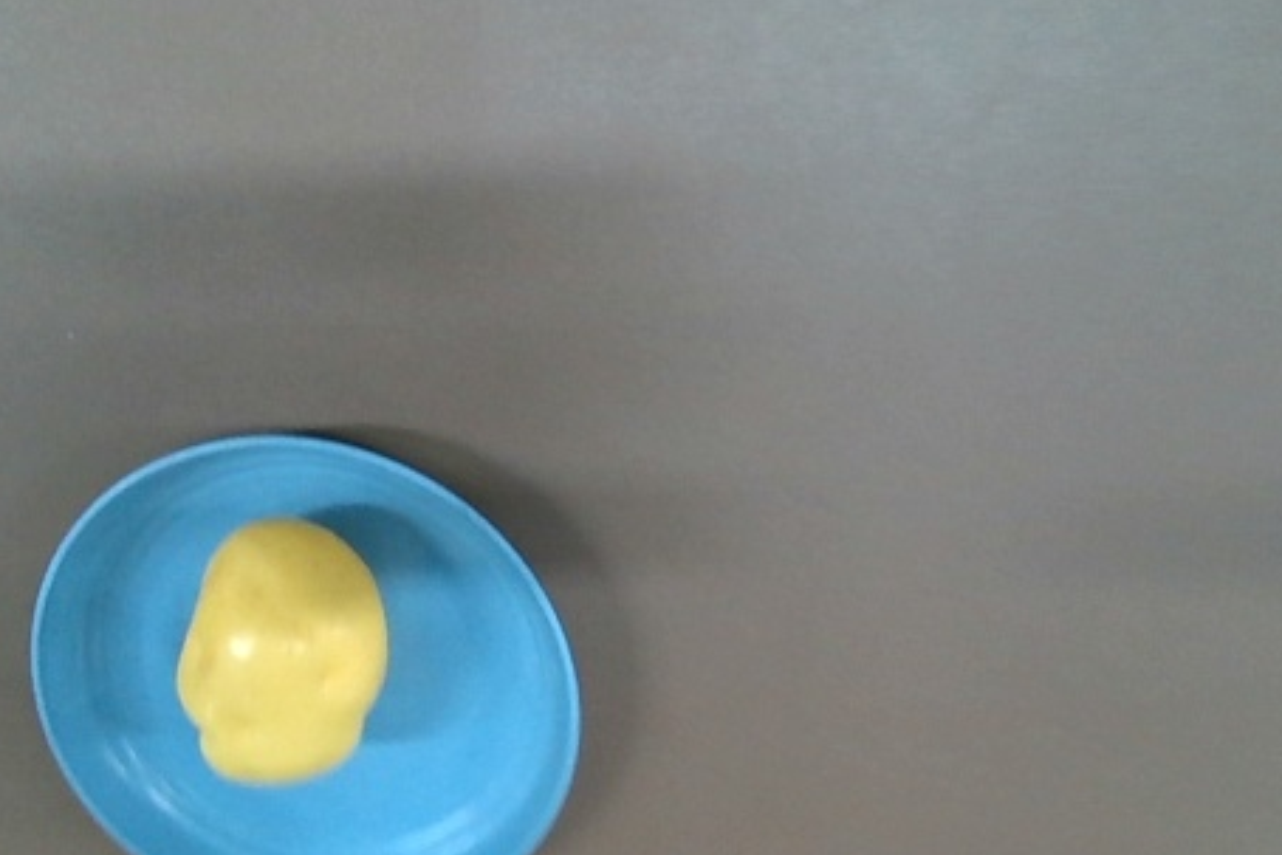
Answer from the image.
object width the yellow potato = 7 centimetres.
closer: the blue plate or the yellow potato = The yellow potato.
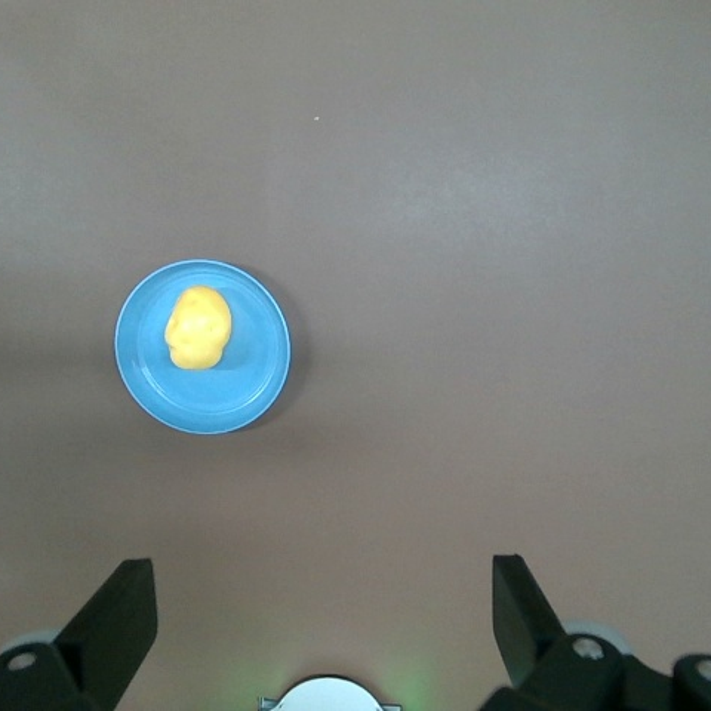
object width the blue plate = 20 centimetres.
